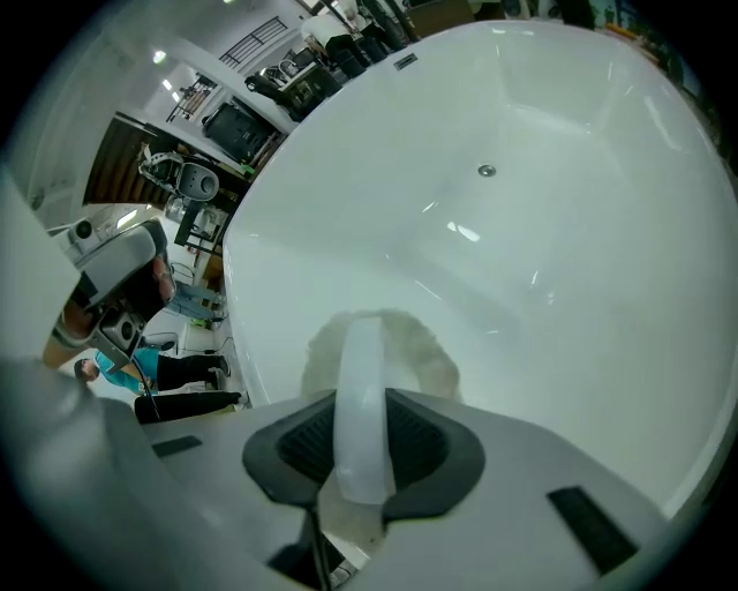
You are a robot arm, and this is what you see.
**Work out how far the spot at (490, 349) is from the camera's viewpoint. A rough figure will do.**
about 15 inches

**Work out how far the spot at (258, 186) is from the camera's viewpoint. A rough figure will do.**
about 13 inches

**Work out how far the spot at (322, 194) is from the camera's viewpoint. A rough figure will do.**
about 17 inches

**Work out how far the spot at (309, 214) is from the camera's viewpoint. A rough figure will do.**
about 17 inches

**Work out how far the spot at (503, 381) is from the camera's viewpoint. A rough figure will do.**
about 14 inches

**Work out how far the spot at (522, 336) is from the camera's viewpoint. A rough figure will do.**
about 14 inches

